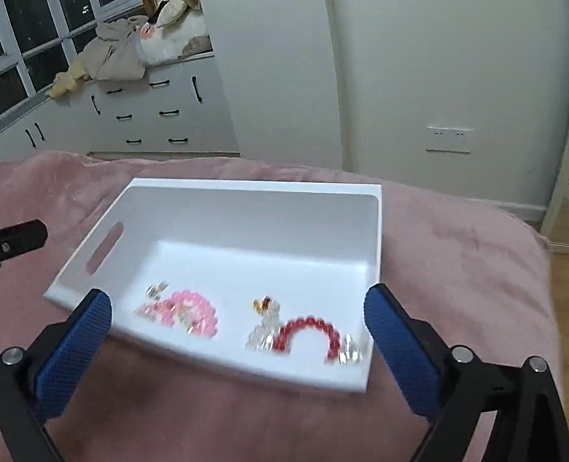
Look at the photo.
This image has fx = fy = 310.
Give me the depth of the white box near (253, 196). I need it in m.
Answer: 0.310 meters.
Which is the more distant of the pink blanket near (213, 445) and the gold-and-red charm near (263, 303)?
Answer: The gold-and-red charm.
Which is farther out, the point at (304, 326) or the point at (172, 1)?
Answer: The point at (172, 1).
